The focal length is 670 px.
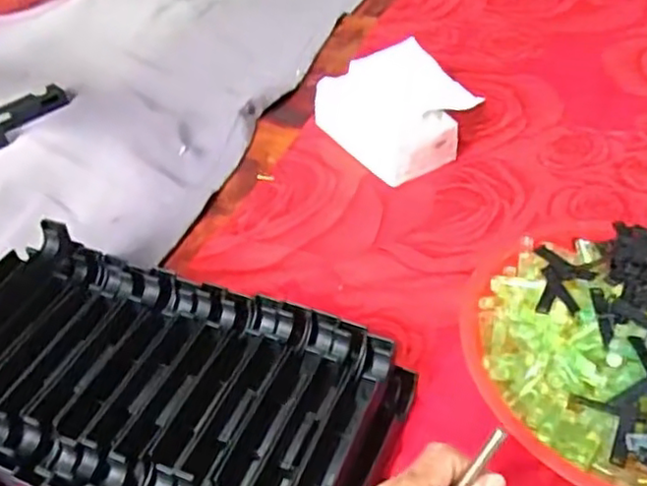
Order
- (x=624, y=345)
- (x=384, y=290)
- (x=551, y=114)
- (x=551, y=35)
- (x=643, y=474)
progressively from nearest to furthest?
(x=643, y=474) → (x=624, y=345) → (x=384, y=290) → (x=551, y=114) → (x=551, y=35)

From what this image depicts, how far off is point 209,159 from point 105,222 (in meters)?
0.15

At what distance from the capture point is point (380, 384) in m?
0.47

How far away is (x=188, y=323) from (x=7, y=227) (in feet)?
1.05

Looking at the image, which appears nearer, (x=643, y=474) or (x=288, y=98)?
(x=643, y=474)

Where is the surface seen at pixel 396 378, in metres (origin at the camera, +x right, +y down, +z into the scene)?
(0.056, 0.103, 0.511)

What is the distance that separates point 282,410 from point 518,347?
0.17 m

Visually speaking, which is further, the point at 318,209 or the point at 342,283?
the point at 318,209

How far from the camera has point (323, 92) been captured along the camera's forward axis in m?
0.81

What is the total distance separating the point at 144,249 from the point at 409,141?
29.9cm

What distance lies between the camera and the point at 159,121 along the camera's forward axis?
0.86 meters

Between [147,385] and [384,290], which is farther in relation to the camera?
[384,290]

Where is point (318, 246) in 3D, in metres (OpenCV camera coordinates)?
(-0.005, 0.003, 0.656)

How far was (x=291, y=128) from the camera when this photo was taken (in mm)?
834

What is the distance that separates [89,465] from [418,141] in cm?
45.4

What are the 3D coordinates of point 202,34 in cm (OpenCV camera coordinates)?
(-19.8, -33.9, 108.9)

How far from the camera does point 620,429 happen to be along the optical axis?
0.42 metres

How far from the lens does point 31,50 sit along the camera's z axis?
1082 millimetres

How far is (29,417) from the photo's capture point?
1.539ft

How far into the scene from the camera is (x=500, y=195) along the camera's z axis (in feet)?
2.29

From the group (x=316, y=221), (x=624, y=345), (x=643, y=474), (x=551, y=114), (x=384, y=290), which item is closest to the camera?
(x=643, y=474)

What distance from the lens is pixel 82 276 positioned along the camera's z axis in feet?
1.89

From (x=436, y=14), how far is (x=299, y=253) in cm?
61.4
